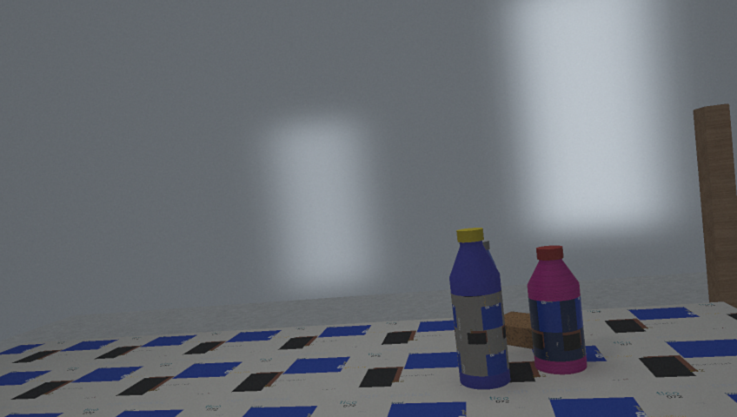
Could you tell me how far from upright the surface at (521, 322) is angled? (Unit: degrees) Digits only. 89
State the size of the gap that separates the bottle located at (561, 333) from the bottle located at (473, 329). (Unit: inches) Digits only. 1.5
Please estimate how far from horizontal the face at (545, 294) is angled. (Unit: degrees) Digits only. 90
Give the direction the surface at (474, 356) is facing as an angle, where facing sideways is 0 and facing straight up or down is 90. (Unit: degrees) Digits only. 0
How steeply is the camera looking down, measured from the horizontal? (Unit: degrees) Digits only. 2
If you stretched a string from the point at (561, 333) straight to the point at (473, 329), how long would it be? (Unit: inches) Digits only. 4.1
